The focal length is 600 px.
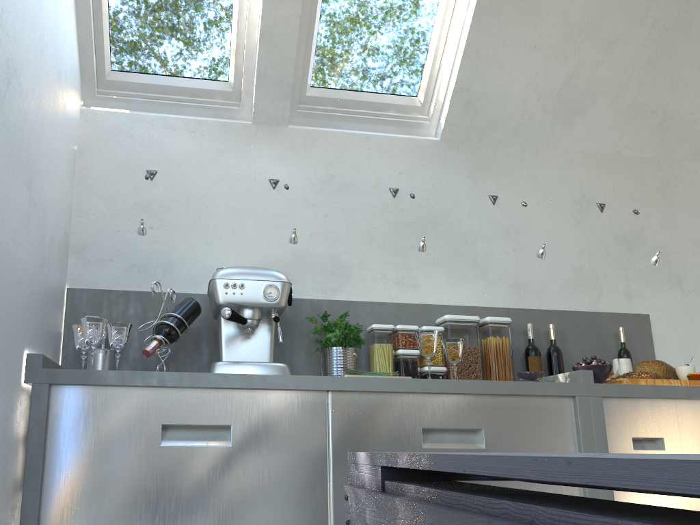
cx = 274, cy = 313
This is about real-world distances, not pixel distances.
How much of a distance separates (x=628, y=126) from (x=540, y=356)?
1.39 metres

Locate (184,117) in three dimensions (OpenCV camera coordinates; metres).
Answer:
(-0.43, -0.96, 2.91)

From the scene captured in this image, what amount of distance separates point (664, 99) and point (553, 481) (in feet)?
11.6

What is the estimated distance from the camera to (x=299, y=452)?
2.09 m

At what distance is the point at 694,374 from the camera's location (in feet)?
8.10

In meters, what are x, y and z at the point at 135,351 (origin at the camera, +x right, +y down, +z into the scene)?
(-0.62, 0.17, 2.61)

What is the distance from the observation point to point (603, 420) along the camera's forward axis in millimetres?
2267

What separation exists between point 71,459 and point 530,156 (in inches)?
106

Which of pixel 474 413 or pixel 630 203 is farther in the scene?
pixel 630 203

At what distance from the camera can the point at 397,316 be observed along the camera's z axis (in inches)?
112

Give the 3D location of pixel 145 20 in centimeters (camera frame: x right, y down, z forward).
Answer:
(-60, -138, 281)

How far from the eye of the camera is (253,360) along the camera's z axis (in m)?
2.47

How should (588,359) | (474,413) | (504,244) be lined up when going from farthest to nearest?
(504,244), (588,359), (474,413)

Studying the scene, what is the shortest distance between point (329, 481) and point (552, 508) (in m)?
1.83

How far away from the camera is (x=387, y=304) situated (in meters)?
2.84

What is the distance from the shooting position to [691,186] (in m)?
3.26

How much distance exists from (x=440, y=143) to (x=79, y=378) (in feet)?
7.09

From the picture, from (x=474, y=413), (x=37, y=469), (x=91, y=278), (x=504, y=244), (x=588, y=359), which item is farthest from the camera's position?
(x=504, y=244)

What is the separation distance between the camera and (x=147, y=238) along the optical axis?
9.01 ft

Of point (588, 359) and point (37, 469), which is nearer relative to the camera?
point (37, 469)

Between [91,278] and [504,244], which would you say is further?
[504,244]

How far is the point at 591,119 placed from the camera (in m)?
3.11

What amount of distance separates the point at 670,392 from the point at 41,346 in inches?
95.3
